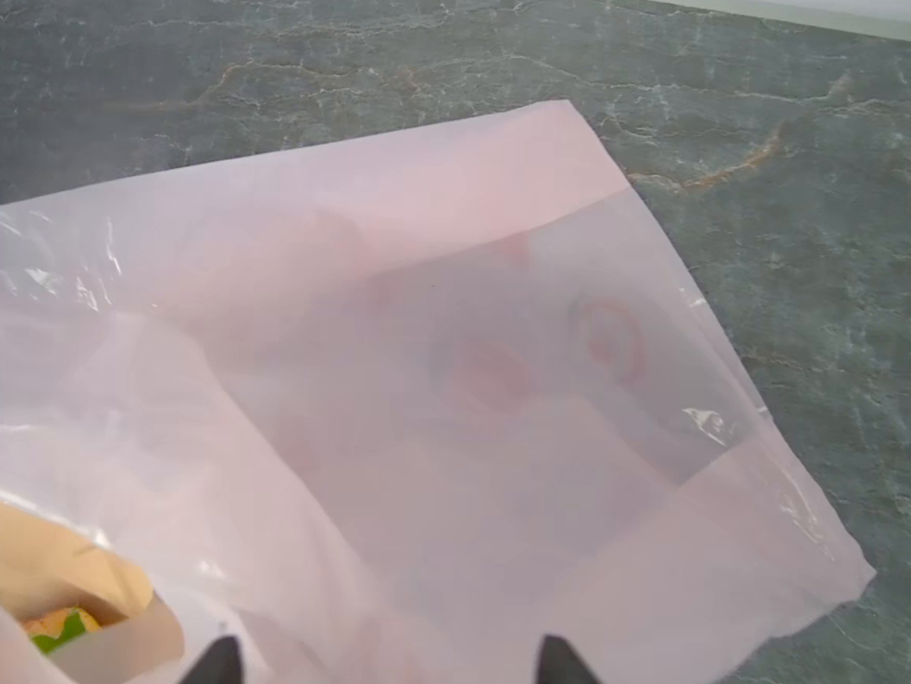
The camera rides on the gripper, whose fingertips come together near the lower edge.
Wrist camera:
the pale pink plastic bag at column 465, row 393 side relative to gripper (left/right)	right
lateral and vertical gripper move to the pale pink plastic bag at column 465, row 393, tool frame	right: 1.8 inches, then down: 2.1 inches
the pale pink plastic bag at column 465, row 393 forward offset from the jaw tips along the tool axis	7.8 inches
